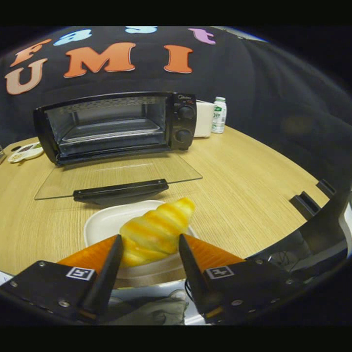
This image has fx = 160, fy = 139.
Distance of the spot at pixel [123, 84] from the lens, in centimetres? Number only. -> 72.2
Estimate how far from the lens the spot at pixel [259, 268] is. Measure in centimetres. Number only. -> 6.7
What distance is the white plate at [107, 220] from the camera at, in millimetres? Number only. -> 208
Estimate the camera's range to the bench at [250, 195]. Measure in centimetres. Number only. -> 29.0
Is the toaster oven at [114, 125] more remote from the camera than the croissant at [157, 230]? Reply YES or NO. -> YES
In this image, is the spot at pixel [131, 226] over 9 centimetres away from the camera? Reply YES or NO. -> YES
